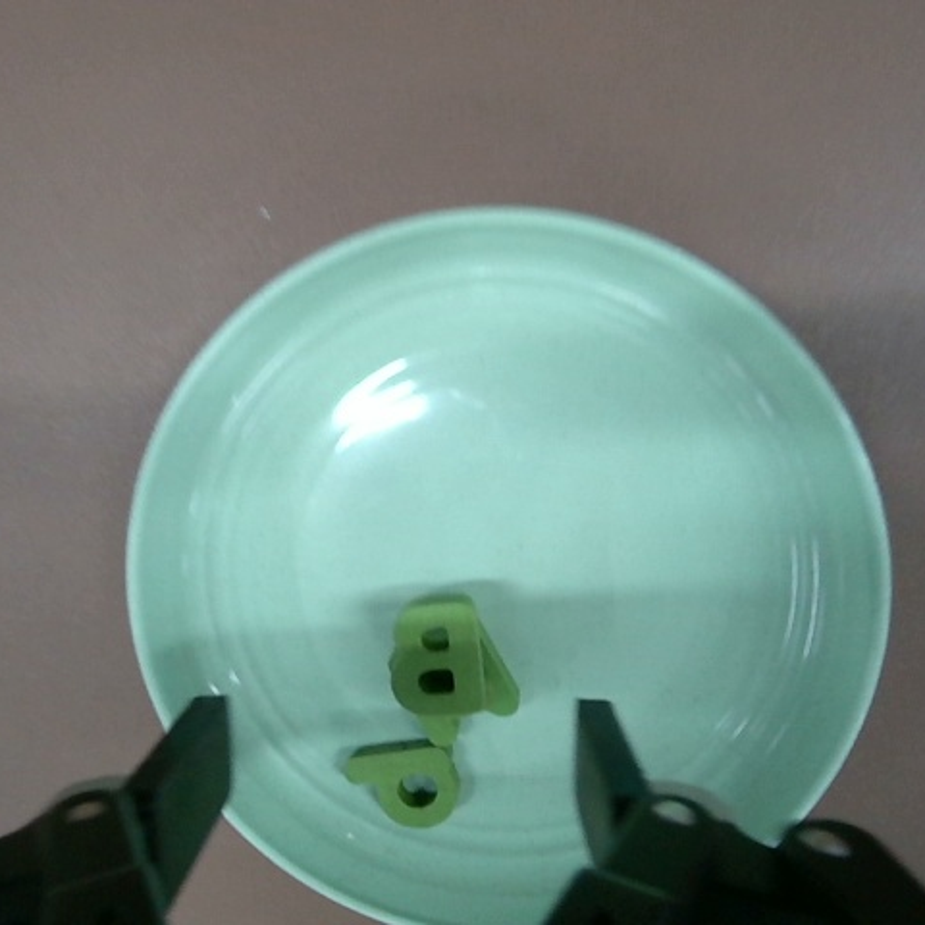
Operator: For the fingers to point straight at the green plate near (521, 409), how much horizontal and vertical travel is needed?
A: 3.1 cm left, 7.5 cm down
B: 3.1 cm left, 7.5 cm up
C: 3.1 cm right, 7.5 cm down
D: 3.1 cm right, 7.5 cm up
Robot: D
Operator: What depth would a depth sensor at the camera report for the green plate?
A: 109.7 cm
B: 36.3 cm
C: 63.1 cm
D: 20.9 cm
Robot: D
